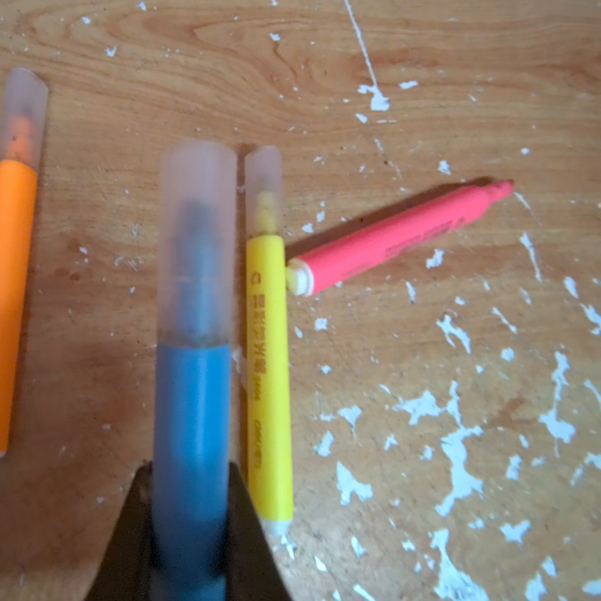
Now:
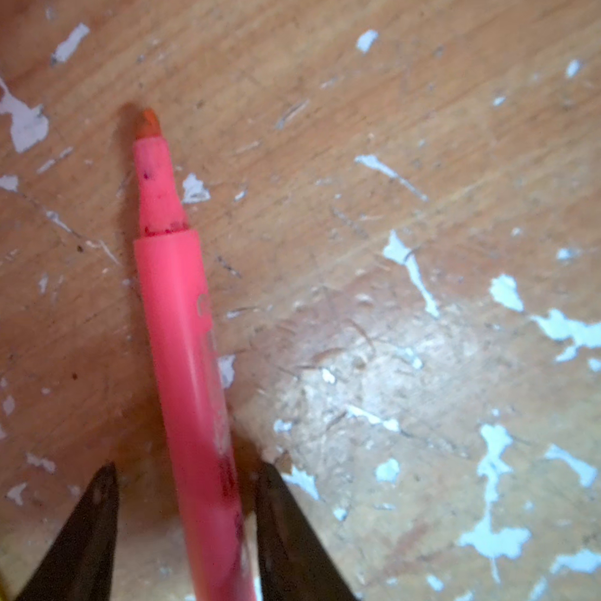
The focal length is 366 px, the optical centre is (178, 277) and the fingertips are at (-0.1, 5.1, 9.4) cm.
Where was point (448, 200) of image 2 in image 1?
[550, 231]
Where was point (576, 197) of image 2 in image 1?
out of view
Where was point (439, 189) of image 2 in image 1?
[547, 224]
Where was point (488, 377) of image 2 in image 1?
[561, 325]
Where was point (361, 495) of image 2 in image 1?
[492, 363]
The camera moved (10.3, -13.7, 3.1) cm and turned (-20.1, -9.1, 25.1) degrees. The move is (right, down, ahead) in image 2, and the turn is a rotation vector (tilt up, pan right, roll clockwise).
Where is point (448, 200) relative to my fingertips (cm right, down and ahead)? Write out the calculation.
Match in image 1: (550, 231)
Lens distortion: small
Without the rotation = (550, 231) rotated by (20.1, 9.1, -25.1) degrees = (691, -201)
Parallax in y = -201 - 200 = -401 px
Pixels from centre = -201 - 277 = -478 px
Depth = (focal length * move down - pixels from centre * move ahead) / parallax = (366 * (-13.7) - (-478) * 3.1) / (-401) = (-5014.2 - (-1481.8)) / (-401) = -3532.4 / (-401) = 8.8 cm
Right of the camera ~ 6.5 cm
Down from the camera ~ -1.7 cm
From the fingertips = (right, down, depth) - fingertips = (6.5, -1.7, 8.8) - (-0.1, 5.1, 9.4) = (6.6, -6.8, -0.6) cm
Between the fingers? no
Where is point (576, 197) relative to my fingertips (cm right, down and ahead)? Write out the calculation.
Match in image 1: out of view, so can't triangulate
Depth ~ 8.7 cm
Right of the camera = (x - centre x) * depth / focal length = (576 - 178) * 8.7 / 366 = 9.5 cm
Down from the camera = (y - centre y) * depth / focal length = (197 - 277) * 8.7 / 366 = -1.9 cm
From the fingertips = (right, down, depth) - fingertips = (9.5, -1.9, 8.7) - (-0.1, 5.1, 9.4) = (9.6, -7.0, -0.7) cm
Between the fingers? no
